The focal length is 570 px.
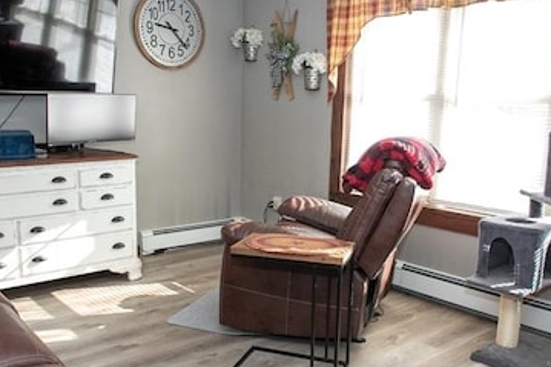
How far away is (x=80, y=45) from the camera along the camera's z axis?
391 cm

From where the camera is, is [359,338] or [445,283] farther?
[445,283]

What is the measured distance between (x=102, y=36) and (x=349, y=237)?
2381 millimetres

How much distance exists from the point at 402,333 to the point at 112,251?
77.1 inches

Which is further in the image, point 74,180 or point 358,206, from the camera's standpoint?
point 74,180

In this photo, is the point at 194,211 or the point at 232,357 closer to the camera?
the point at 232,357

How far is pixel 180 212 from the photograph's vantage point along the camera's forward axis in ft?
16.0

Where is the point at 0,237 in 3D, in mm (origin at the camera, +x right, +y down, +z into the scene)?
(-1616, 319, 3360)

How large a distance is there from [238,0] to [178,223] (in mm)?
1946

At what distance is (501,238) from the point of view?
108 inches

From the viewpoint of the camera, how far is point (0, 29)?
354 centimetres

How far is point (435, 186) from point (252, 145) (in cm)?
184

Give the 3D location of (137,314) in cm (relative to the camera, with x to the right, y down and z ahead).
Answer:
(-81, 76, 331)

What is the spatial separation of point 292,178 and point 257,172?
47 centimetres

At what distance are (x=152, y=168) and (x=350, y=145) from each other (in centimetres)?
162

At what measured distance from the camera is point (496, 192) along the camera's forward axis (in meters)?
3.37

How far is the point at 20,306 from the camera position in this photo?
3395 mm

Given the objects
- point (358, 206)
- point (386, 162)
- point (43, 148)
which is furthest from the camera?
point (43, 148)

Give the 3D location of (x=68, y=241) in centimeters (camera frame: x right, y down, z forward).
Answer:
(-132, 37, 363)

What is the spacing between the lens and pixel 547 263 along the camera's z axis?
111 inches

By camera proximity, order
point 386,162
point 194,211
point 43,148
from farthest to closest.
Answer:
point 194,211 > point 43,148 > point 386,162

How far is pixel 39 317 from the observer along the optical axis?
3.24m

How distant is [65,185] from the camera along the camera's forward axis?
3.57 metres
